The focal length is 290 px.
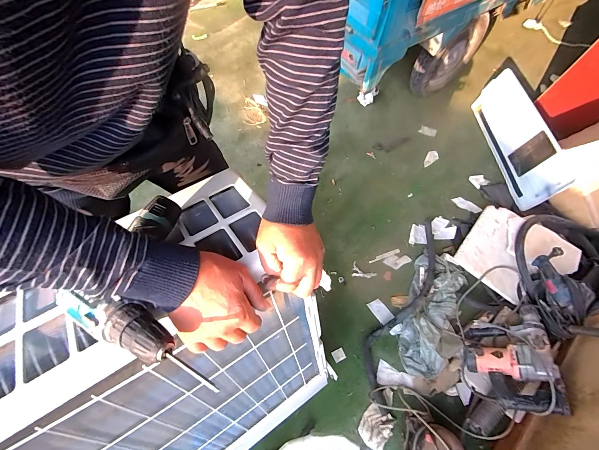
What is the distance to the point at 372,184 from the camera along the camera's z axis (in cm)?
149.5

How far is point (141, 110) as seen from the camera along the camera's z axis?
0.911 feet

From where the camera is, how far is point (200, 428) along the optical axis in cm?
61.6

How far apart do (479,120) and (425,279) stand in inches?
45.58

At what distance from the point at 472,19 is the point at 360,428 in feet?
5.951

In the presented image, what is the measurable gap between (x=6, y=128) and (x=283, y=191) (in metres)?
0.257

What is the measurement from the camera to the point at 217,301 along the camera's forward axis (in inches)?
13.17

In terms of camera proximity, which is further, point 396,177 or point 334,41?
point 396,177

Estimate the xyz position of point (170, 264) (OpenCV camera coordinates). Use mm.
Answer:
(-138, 43, 311)

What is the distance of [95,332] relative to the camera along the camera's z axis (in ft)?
1.035

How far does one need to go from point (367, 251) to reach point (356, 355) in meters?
0.433

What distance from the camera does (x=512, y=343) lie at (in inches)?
40.16

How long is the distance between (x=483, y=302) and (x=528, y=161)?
0.790 metres

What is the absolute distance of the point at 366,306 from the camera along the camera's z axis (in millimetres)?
1190

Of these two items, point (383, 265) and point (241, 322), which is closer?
point (241, 322)

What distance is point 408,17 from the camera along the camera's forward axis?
1.057 meters

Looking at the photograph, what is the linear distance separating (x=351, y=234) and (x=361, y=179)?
33.8 centimetres

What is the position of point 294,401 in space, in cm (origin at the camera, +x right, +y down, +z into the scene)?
(-1.5, 52.9, 86.9)

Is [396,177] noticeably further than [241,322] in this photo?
Yes

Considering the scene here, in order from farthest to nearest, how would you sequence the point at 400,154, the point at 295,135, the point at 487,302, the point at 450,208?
the point at 400,154, the point at 450,208, the point at 487,302, the point at 295,135

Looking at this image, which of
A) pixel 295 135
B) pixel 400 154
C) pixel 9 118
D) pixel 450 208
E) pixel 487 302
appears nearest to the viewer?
pixel 9 118

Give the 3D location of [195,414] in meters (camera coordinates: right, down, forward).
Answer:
(-0.204, 0.370, 0.568)

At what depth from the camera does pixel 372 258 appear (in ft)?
4.229
